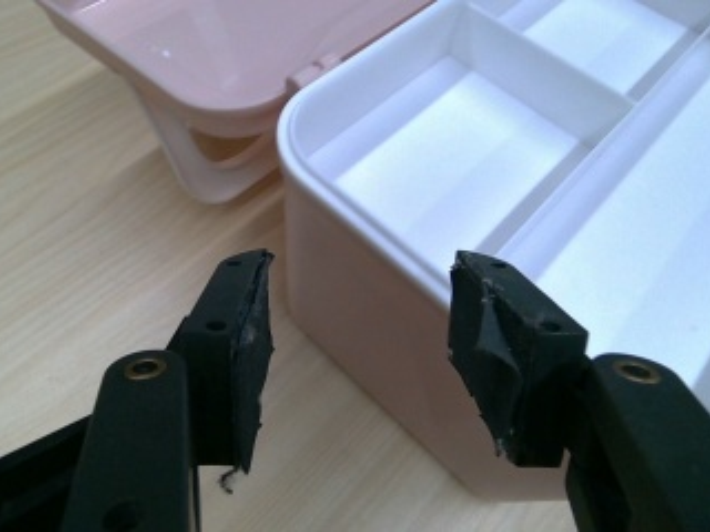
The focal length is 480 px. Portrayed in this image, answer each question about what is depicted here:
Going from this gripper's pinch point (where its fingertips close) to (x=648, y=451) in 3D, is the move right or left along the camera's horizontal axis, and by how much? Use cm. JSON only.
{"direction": "right", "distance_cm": 3.2}

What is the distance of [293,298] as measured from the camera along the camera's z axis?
0.23m

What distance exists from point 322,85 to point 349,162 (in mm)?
28

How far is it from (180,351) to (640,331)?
14.7cm

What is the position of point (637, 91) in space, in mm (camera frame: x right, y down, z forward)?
(119, -74, 211)

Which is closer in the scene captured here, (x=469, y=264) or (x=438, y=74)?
(x=469, y=264)

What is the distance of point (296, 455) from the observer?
22.5cm

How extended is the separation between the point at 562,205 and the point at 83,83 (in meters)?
0.31

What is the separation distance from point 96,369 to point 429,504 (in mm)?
172

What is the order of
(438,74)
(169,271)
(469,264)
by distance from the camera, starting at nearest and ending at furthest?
(469,264) → (438,74) → (169,271)

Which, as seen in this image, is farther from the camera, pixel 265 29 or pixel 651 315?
pixel 265 29

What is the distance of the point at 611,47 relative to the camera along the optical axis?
0.736ft

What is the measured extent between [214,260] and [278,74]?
0.350 ft

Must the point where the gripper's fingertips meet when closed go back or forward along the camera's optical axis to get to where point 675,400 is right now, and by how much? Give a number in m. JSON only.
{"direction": "back", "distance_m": 0.048}

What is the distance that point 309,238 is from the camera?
0.17m

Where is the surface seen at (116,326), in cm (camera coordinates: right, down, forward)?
(-12.3, 3.2, 24.0)

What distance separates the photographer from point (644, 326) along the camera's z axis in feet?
0.53

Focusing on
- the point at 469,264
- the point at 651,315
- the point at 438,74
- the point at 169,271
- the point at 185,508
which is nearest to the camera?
the point at 185,508

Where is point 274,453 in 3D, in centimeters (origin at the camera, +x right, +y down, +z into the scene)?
(-3.8, 8.8, 22.4)

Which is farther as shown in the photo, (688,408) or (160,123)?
(160,123)

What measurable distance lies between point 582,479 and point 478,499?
17.4cm

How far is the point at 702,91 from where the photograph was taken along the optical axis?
219 mm

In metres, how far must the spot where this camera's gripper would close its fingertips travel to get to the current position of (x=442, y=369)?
0.07

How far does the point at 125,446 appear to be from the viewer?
0.06 meters

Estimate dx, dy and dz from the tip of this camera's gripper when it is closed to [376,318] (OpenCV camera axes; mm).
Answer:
(6, 11, 63)

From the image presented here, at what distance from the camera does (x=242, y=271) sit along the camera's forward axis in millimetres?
92

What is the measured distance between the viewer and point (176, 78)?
0.21 meters
